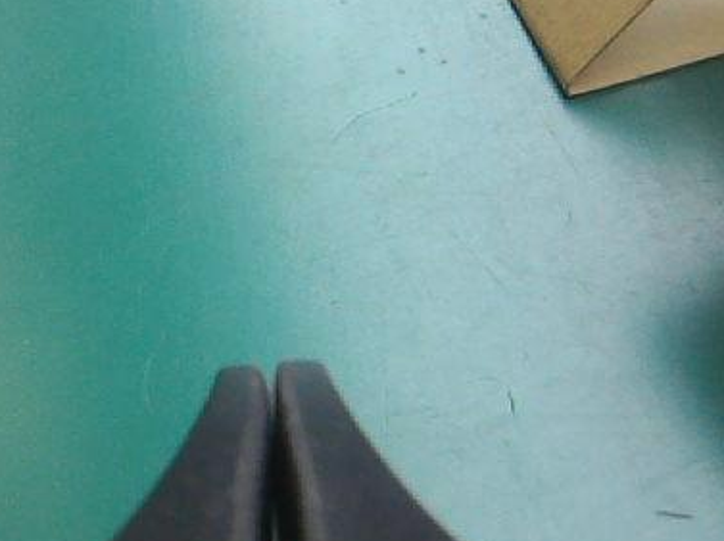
The difference in camera distance, pixel [429, 187] minus pixel [95, 518], is 5.0 centimetres.
Depth-wise, pixel [602, 81] exceeds pixel [68, 484] by 6.0 centimetres.
From the viewpoint of this photo, pixel [525, 281] is 31.9 centimetres away.
From the lens, pixel [171, 58] is about 38.6 centimetres away.
In camera coordinates, pixel [91, 244] has a depth of 34.1 centimetres.
The distance of pixel [91, 244] from pixel [68, 484] is about 8.8 centimetres.
